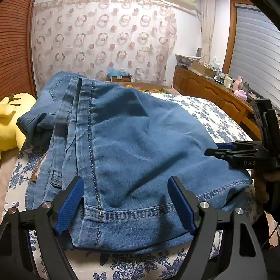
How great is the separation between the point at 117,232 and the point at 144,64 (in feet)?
7.021

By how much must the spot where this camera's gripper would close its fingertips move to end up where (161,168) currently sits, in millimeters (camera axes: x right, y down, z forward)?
(36, -11, 4)

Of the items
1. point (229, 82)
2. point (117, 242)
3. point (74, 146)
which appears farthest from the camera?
point (229, 82)

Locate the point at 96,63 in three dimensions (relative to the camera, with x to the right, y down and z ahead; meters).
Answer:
(-0.593, -1.118, 1.619)

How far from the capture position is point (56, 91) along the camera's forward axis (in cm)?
26.8

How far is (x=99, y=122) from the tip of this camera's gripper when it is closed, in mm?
66

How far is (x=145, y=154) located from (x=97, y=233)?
0.087 meters

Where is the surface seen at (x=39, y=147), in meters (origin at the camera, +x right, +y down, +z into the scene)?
(-0.175, 0.012, 0.187)

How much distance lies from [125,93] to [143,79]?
80.17 inches

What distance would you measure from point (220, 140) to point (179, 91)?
6.400 ft

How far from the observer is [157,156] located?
0.139m

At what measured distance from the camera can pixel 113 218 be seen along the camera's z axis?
9.2cm

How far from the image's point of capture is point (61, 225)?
0.184 ft

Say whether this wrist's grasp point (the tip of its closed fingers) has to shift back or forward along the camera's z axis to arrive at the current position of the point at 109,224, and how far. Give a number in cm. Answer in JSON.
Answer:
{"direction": "back", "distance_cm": 4.1}

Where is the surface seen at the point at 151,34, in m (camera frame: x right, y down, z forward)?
(0.224, -1.567, 1.535)

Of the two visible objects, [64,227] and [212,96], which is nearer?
[64,227]

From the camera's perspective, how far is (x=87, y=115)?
0.139 metres

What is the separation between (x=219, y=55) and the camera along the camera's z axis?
4.759ft

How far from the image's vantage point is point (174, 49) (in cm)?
176.9

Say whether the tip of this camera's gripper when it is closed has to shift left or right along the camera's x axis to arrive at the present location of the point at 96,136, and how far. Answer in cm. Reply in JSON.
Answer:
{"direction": "left", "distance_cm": 2.9}

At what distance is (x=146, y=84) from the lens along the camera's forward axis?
144.5cm

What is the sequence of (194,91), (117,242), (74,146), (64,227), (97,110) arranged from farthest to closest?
(194,91), (97,110), (74,146), (117,242), (64,227)

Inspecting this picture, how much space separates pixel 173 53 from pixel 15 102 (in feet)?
7.262

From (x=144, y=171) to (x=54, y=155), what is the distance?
9.6 cm

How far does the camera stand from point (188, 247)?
112mm

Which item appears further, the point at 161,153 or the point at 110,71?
the point at 110,71

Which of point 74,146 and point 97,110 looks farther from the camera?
point 97,110
